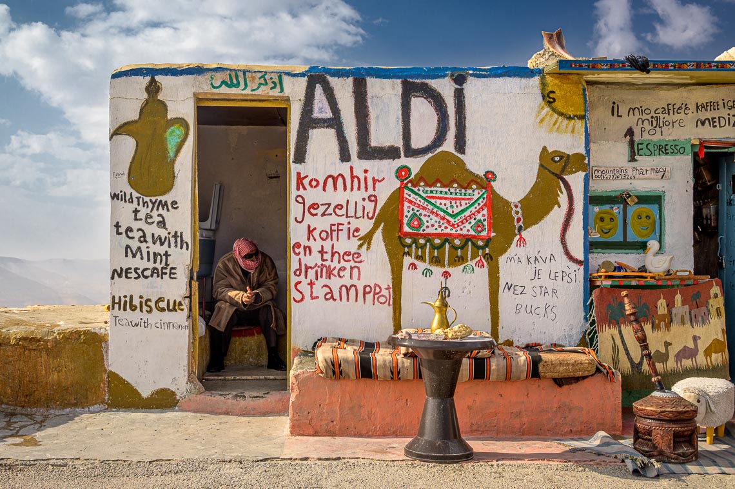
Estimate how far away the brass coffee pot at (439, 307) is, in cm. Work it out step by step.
Endpoints: (440, 281), (453, 323)
True size: about 34.6 cm
Size in pixels = sqrt((453 - 440)^2 + (323 - 281)^2) = 44 px
Focal length: about 690 px
Distance from the camera = focal length * true size / size in pixels = 690 * 34.6 / 44 = 542.6 cm
